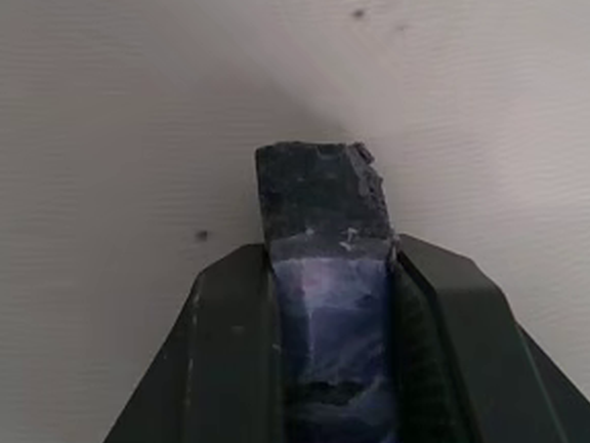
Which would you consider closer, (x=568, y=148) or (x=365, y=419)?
(x=365, y=419)

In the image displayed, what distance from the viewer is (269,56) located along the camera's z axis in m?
0.10

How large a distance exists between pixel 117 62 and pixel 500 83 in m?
0.05

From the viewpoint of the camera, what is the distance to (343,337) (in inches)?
3.30

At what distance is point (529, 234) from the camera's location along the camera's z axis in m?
0.11

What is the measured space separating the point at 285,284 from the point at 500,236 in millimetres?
37

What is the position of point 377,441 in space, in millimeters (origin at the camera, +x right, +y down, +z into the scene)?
(8, 22, 83)

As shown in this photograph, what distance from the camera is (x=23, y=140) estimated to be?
0.10 meters

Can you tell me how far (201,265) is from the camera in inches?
4.10

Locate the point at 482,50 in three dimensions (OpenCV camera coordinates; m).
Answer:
(0.025, -0.023, 0.109)

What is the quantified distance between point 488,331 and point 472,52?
0.157 ft

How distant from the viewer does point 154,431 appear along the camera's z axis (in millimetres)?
67

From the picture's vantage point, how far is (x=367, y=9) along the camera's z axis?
0.11 metres

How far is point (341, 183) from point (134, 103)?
0.099ft

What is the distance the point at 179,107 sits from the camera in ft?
0.34

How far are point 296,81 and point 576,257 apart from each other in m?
0.04

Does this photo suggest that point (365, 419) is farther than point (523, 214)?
No

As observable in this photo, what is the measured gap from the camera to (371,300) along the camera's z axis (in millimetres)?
85

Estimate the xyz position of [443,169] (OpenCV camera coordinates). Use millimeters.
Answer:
(19, -7, 108)
